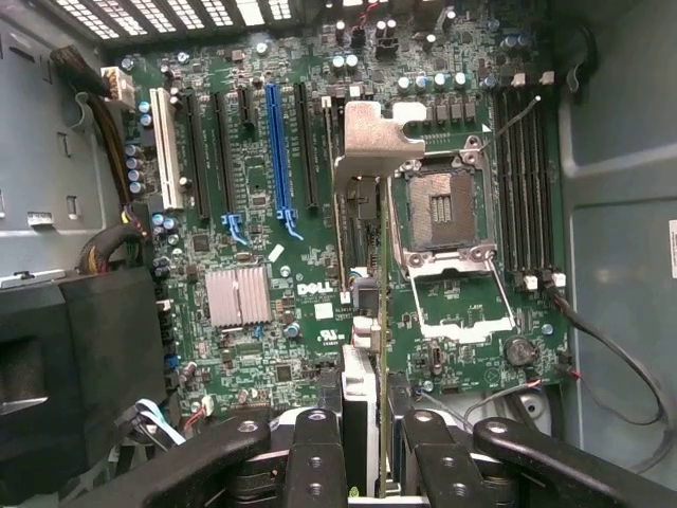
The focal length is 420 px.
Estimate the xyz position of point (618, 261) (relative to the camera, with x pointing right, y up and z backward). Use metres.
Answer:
(0.176, -0.002, -0.258)

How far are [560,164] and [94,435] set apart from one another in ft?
1.148

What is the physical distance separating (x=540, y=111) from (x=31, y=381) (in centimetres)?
35.5

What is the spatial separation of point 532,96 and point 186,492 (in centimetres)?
32.6

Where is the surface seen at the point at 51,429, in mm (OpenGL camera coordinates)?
(-137, -82, -198)

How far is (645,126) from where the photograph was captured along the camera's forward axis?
0.229 meters

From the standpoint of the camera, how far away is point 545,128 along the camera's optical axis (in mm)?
306

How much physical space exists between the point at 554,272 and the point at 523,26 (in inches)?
7.14

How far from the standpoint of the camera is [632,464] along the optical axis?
260mm

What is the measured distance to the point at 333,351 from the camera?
1.051ft

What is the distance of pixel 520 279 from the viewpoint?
0.301 meters

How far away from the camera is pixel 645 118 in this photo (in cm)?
22.9

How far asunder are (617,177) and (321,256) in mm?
200

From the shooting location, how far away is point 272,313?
0.318 meters

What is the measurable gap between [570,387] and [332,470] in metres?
0.308

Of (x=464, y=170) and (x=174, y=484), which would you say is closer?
(x=174, y=484)

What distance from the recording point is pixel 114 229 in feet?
0.829

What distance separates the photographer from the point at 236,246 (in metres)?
0.315

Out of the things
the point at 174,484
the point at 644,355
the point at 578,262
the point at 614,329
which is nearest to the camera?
the point at 174,484

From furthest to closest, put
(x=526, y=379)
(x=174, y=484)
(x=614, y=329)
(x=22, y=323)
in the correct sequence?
(x=526, y=379)
(x=614, y=329)
(x=22, y=323)
(x=174, y=484)

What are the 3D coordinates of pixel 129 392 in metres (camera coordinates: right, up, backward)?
(-0.127, -0.081, -0.252)

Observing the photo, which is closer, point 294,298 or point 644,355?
point 644,355

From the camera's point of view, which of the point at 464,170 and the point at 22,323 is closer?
the point at 22,323
